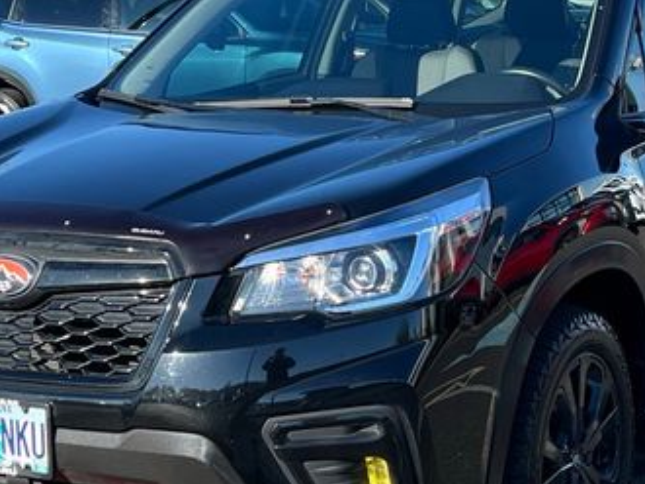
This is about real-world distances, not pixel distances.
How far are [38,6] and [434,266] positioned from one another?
9.21 metres

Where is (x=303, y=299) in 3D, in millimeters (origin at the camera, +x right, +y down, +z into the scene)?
(-40, 123, 3109)

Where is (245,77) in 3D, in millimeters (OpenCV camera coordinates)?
(-250, -534, 4666)

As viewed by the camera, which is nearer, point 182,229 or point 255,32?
point 182,229

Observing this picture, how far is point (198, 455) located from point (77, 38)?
29.1 ft

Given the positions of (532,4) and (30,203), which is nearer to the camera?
(30,203)

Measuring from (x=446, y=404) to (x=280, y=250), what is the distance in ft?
1.60

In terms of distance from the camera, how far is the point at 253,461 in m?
3.09

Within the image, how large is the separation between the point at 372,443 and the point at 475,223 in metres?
0.56

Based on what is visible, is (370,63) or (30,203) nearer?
(30,203)

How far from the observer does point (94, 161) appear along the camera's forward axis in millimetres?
3658

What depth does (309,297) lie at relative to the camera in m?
3.11

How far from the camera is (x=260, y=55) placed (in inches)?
189

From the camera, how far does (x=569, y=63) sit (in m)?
4.10

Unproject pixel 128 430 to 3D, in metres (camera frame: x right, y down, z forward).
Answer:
(-0.42, 0.40, 3.12)

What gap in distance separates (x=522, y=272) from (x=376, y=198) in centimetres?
40

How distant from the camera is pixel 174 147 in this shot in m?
3.76

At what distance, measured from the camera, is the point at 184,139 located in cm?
385

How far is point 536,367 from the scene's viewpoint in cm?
340

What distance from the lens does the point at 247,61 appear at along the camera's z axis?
4.79 meters

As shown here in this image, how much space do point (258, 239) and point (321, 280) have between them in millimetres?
164
